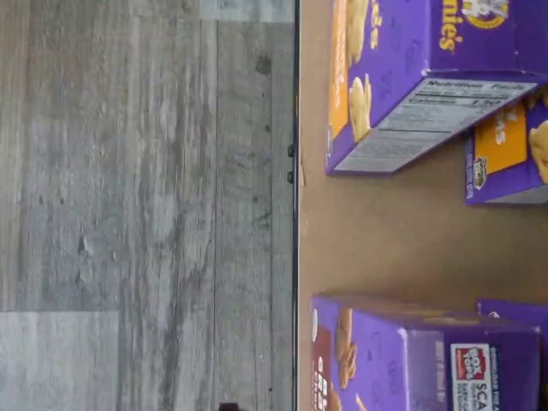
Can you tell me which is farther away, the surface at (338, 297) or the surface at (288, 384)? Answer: the surface at (288, 384)
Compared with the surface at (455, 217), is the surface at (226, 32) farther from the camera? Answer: yes
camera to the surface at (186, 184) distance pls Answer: 17.1 inches
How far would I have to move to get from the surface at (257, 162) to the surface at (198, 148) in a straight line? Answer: 2.0 inches
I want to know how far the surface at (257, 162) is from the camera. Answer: 17.4 inches
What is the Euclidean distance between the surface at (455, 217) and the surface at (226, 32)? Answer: 9.7 inches
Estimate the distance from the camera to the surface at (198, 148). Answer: 17.2 inches
